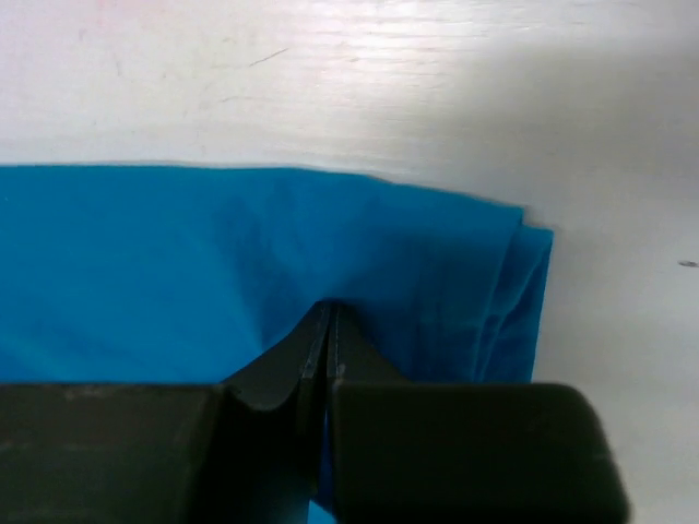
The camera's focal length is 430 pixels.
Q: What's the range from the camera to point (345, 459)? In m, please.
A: Approximately 0.031 m.
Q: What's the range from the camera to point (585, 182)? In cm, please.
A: Around 11.3 cm.
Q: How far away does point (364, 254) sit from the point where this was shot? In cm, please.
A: 12.8 cm, roughly.
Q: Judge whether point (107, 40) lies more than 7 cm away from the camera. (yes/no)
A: Yes.
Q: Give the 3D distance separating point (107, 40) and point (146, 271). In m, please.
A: They're about 0.077 m apart.
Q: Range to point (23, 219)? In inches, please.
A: I'd say 6.6 in.
